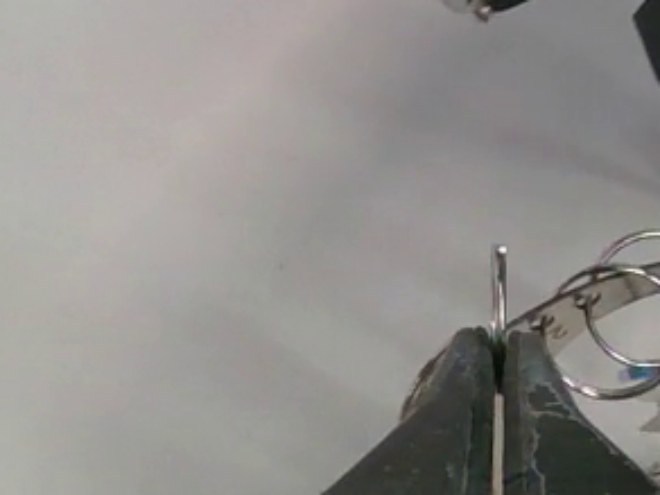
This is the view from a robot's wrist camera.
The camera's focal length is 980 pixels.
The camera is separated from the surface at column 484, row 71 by 36 cm.
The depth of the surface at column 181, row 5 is 42 cm.
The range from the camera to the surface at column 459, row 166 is 34 cm.
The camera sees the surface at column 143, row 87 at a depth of 40 cm.
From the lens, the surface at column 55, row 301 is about 36 cm away.
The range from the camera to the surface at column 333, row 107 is 37 cm.
